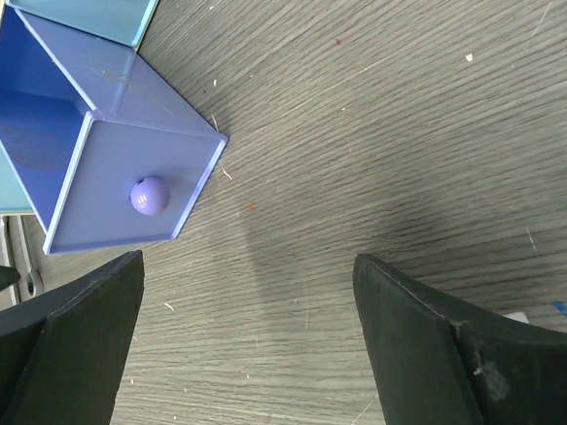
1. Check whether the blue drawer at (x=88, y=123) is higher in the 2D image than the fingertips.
Yes.
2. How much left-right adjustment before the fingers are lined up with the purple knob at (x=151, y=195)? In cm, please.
Left 4.6cm.
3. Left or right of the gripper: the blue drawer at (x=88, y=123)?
Left.
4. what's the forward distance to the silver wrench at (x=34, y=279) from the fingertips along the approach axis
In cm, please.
10.9cm.
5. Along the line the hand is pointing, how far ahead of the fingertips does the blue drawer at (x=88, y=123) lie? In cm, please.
3.8cm.
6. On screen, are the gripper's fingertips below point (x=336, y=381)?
No.
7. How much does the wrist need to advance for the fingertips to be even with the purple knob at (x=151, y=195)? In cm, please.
4.1cm.
